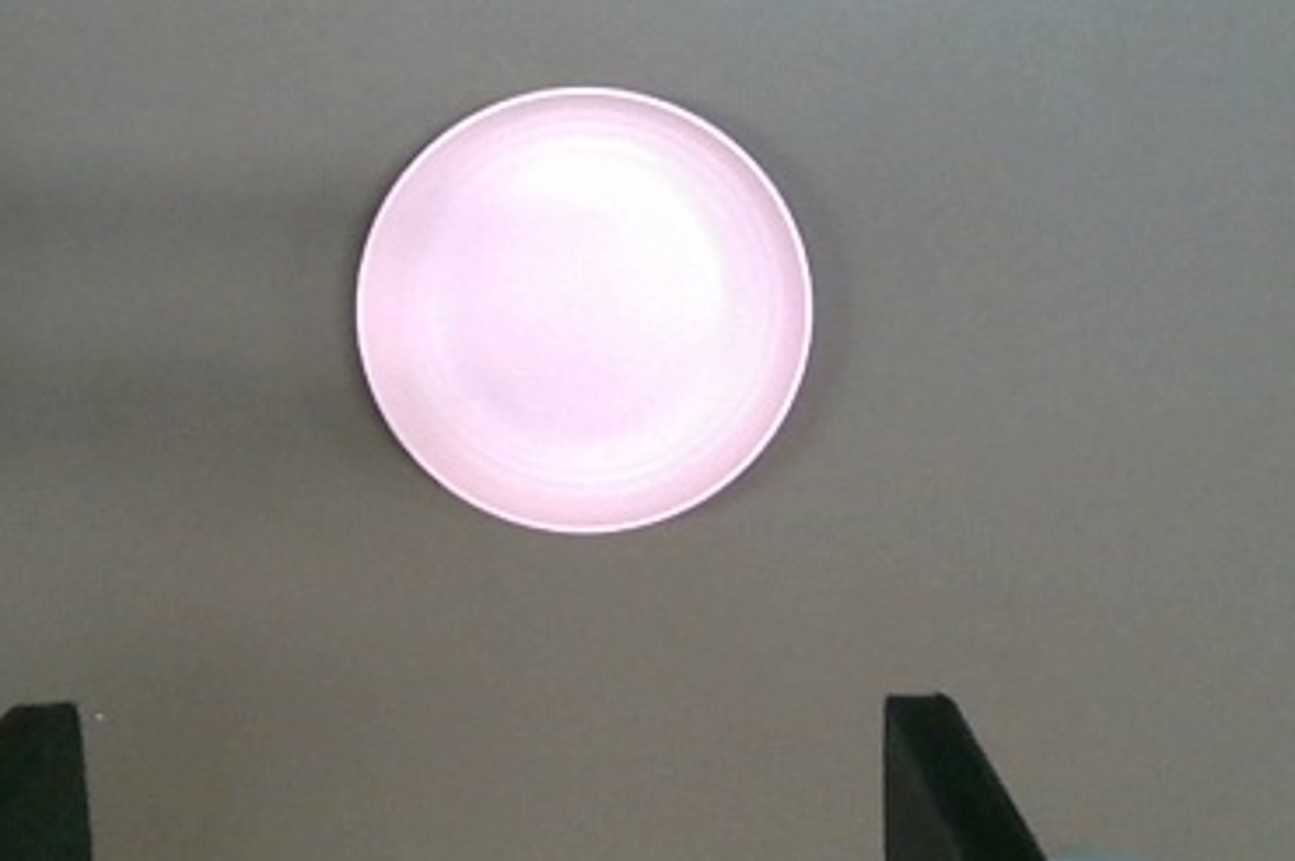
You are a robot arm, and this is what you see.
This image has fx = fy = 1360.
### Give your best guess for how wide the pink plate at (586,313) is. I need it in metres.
0.20 m

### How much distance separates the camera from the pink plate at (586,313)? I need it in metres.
0.60 m

